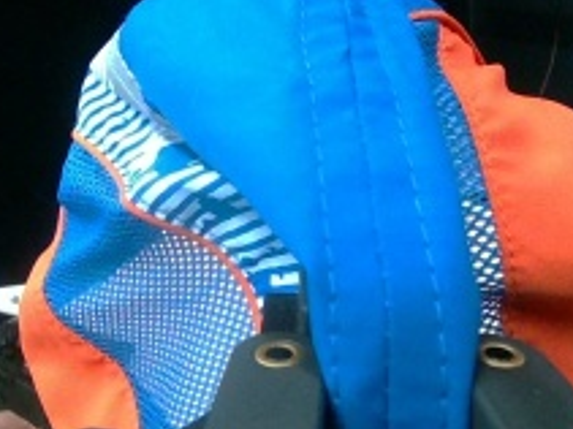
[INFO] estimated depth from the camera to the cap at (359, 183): 0.08 metres
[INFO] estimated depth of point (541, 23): 1.57 metres
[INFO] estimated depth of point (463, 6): 1.67 metres
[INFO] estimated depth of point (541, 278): 0.10 metres
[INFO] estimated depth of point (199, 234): 0.12 metres
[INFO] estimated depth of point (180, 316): 0.13 metres
